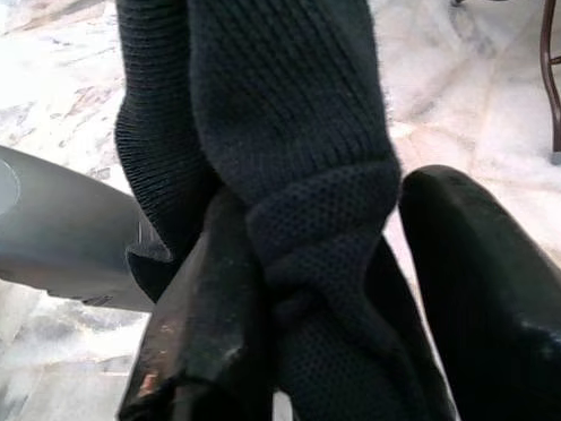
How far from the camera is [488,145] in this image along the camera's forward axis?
3.436 feet

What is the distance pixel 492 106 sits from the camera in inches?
43.53

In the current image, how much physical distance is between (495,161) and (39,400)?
42.54 inches

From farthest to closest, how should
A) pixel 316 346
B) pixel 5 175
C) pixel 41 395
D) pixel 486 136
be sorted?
pixel 486 136
pixel 41 395
pixel 5 175
pixel 316 346

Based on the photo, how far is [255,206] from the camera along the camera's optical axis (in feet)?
0.208

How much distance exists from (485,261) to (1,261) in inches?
11.19

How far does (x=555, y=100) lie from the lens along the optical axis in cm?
96.6

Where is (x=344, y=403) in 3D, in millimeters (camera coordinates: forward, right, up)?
(60, 9, -26)

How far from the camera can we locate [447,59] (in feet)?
3.967

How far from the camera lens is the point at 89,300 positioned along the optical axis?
1.109 ft

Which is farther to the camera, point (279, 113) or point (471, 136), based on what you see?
point (471, 136)

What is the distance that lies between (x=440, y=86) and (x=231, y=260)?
1.220 meters

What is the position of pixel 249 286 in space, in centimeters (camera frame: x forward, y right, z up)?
(6.2, -0.4, -1.0)

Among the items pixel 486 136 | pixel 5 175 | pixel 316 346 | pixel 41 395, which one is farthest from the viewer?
pixel 486 136

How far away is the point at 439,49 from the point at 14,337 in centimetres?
124.4

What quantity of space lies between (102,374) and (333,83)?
0.960 metres

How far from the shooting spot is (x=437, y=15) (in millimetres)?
1305

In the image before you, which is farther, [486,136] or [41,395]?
[486,136]

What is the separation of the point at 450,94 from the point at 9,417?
3.955ft

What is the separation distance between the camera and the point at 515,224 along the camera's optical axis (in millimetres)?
71

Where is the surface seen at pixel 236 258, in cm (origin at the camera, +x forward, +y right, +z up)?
(6.6, -0.6, -0.7)

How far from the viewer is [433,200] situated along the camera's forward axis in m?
0.079

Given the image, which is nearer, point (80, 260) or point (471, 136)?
point (80, 260)
